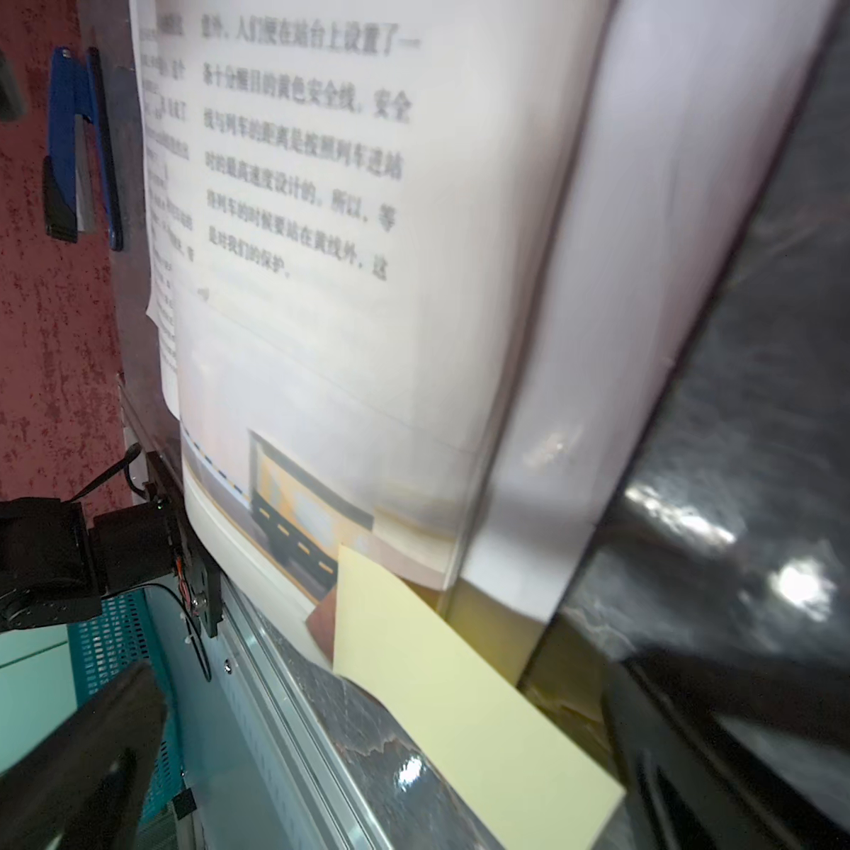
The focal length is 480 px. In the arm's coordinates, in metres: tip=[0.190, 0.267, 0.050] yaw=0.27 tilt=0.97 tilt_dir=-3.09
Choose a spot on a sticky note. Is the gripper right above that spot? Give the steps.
Sticky note: at (458, 720)
Spot straight below the gripper: (512, 613)
Error right in the image ≈ -0.010 m
Error up in the image ≈ -0.035 m
Image right, in the arm's axes = (cos(yaw), sin(yaw)) = (cos(0.27), sin(0.27)) = (0.964, 0.267)
Image up, in the arm's axes = (-sin(yaw), cos(yaw)) = (-0.267, 0.964)
Move = error right × image right + error up × image up = -0.010 × (0.964, 0.267) + (-0.035) × (-0.267, 0.964) = (0.000, -0.036) m
Target = tip + move = (0.190, 0.267) + (0.000, -0.036) = (0.190, 0.231) m
Length of the move = √(0.000² + (-0.036)²) = 0.036 m
Lined up (within 0.02 m)? 0.036 ≥ 0.02, so no
